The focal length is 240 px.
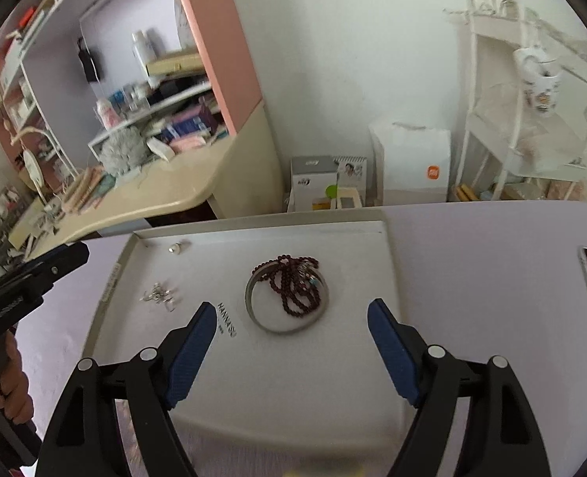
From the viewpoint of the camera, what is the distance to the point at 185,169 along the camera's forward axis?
1.345 ft

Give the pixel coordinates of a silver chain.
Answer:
(159, 294)

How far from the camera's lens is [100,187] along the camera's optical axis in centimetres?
48.6

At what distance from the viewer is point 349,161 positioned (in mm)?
741

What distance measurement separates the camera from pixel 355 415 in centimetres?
12.6

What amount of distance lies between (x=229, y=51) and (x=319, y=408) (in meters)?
0.60

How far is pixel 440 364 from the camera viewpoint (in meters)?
0.06

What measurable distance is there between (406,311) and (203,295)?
0.578 ft

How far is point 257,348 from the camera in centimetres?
17.3

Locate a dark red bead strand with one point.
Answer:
(293, 284)

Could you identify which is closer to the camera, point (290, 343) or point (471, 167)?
point (290, 343)

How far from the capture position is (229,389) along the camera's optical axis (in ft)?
0.51

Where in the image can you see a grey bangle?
(262, 321)

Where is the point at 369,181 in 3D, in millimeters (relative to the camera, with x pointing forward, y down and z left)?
(777, -192, -256)

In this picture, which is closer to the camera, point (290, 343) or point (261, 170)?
point (290, 343)

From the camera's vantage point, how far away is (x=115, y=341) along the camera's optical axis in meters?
0.19

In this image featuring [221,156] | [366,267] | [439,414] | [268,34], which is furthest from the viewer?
[268,34]

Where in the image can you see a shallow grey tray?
(262, 223)

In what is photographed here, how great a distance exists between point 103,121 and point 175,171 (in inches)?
14.73

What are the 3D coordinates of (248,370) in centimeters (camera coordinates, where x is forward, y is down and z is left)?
(16.3, 10.0, 3.4)

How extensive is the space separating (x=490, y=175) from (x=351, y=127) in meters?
0.47
